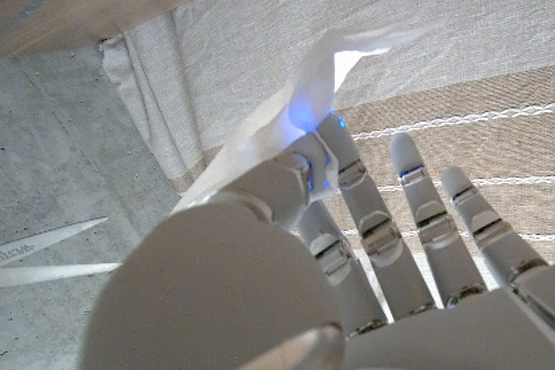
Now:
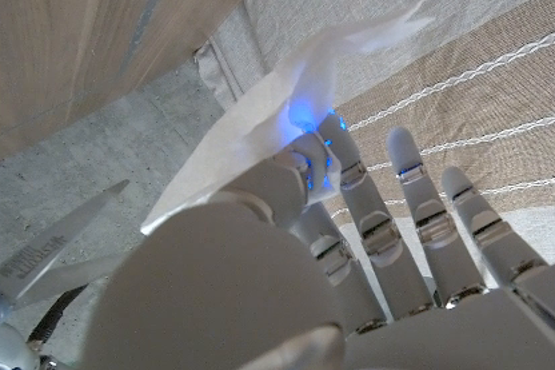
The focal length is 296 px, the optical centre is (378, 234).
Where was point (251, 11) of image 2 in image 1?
[179, 23]
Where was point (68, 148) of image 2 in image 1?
out of view
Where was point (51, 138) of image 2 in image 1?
out of view
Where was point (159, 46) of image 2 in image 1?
[57, 23]
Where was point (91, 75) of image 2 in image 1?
out of view
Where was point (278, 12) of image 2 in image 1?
[208, 33]
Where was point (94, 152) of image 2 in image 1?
out of view
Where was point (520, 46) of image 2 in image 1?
[415, 121]
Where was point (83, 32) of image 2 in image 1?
out of view
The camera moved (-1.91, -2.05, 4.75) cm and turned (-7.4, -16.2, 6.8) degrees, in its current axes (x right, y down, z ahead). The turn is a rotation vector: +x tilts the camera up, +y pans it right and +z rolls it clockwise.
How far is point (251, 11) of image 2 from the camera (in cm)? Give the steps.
In image 1: (179, 23)
Lens distortion: small, but non-square pixels can throw off triangulation
Depth by eye ~ 64.2 cm
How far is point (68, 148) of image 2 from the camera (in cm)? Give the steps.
In image 1: out of view, so can't triangulate
Depth by eye ~ 68.9 cm
